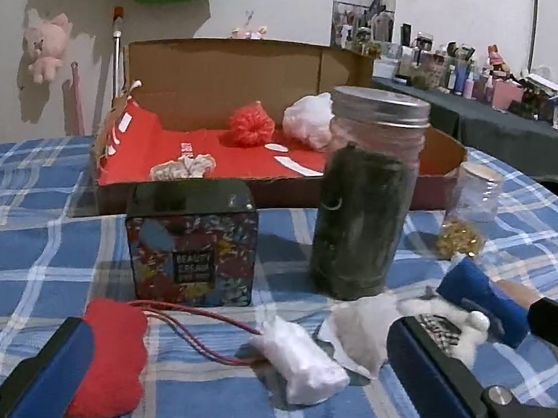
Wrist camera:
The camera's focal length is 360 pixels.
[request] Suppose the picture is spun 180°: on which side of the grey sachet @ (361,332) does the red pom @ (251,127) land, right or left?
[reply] right
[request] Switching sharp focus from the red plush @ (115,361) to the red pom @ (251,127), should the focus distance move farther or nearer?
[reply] farther
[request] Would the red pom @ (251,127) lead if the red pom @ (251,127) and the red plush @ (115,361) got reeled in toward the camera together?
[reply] no
